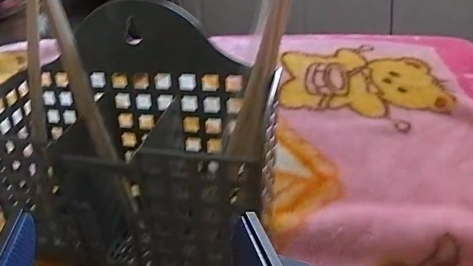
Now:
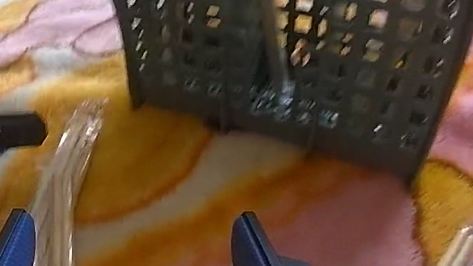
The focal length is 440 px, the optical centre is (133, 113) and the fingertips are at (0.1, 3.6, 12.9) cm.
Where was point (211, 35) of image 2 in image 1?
[62, 205]
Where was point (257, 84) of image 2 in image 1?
[118, 236]
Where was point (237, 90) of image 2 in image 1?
[94, 245]
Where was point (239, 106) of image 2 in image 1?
[98, 257]
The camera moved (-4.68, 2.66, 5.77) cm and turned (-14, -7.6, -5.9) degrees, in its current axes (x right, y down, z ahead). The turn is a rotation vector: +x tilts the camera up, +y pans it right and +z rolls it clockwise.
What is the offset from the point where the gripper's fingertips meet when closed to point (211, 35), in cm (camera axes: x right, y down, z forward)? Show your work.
Match in image 1: (62, 205)
Lens distortion: small
With the camera's turn undone = (62, 205) rotated by (14, 7.6, 5.9) degrees = (119, 91)
Disparity in x = 119 - 211 = -92 px
Pixels from centre = 119 - 133 = -14 px
Depth = (focal length * move right - pixels from centre * move ahead) / disparity = (440 * (-4.68) - (-14) * 5.77) / (-92) = (-2059.2 - (-80.78)) / (-92) = -1978.42 / (-92) = 21.5 cm
Right of the camera = (x - centre x) * depth / focal length = (211 - 133) * 21.5 / 440 = 3.8 cm
Down from the camera = (y - centre y) * depth / focal length = (35 - 113) * 21.5 / 440 = -3.8 cm
Offset = (right, down, depth) - fingertips = (3.8, -3.8, 21.5) - (0.1, 3.6, 12.9) = (3.7, -7.4, 8.6) cm
Would the fingertips close on that exact spot? no
